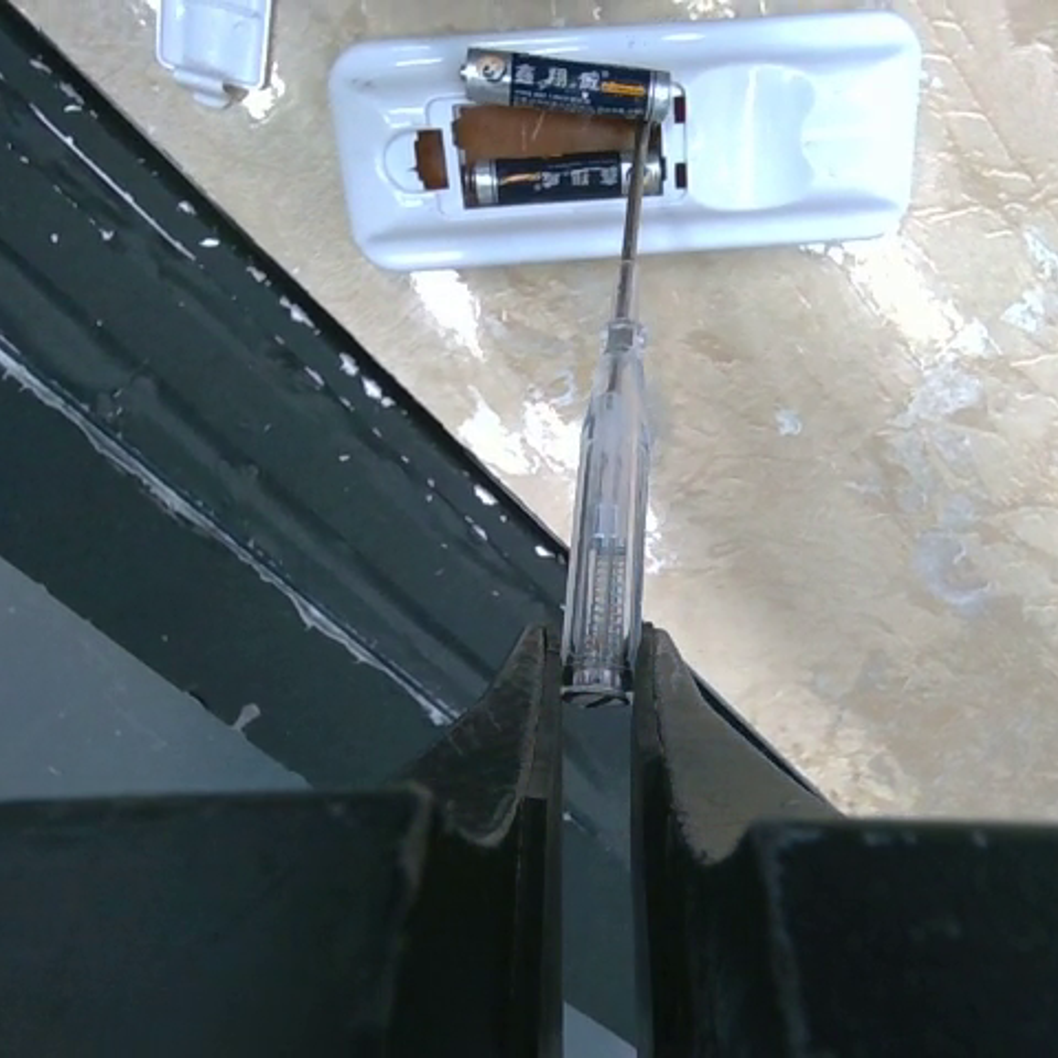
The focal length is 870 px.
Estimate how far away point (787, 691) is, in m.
0.282
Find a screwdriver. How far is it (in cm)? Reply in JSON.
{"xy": [598, 638], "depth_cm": 13.2}
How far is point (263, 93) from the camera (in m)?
0.199
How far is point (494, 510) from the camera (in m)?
0.245
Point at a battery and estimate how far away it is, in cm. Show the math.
Pixel: (510, 78)
Edge pixels: (461, 73), (671, 97)
Span in the image = √((671 − 461)² + (97 − 73)²) = 211 px
True span ≈ 4.5 cm
Depth = focal length × true span ÷ span in the image = 870 × 4.5 ÷ 211 = 18.6 cm
